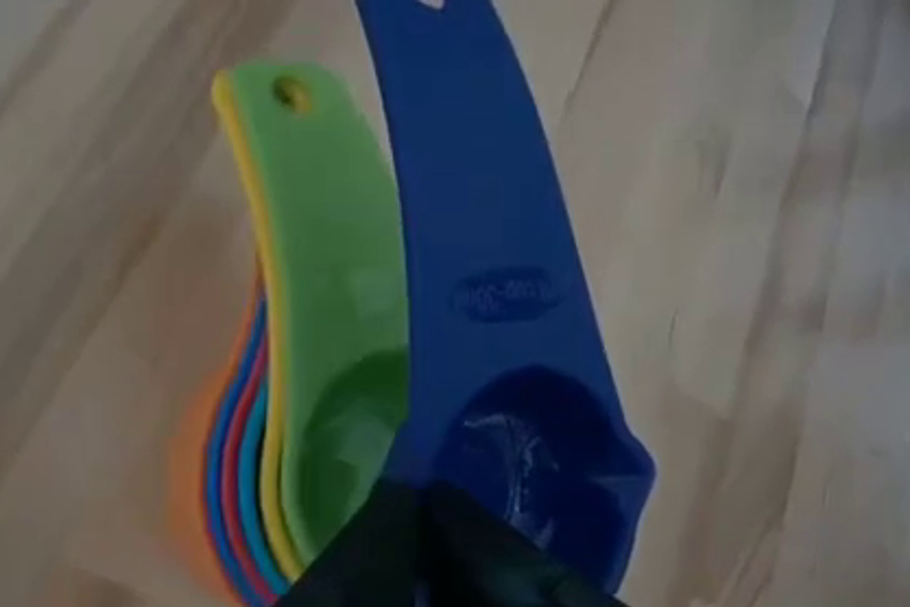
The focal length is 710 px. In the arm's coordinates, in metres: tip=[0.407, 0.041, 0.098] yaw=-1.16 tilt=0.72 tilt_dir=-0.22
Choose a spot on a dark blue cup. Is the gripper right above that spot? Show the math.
Dark blue cup: pixel (500, 328)
Spot straight below the gripper: (234, 535)
Gap right in the picture ≈ 0.011 m
Gap up in the picture ≈ 0.031 m
Picture right, in the arm's axes = (cos(yaw), sin(yaw)) = (cos(-1.16), sin(-1.16)) = (0.399, -0.917)
Picture up, in the arm's axes = (-sin(yaw), cos(yaw)) = (0.917, 0.399)
Move = gap right × picture right + gap up × picture up = 0.011 × (0.399, -0.917) + 0.031 × (0.917, 0.399) = (0.033, 0.002) m
Goal = tip + move = (0.407, 0.041) + (0.033, 0.002) = (0.440, 0.043) m
Length of the move = √(0.033² + 0.002²) = 0.033 m
Lined up (within 0.02 m)? 0.033 ≥ 0.02, so no
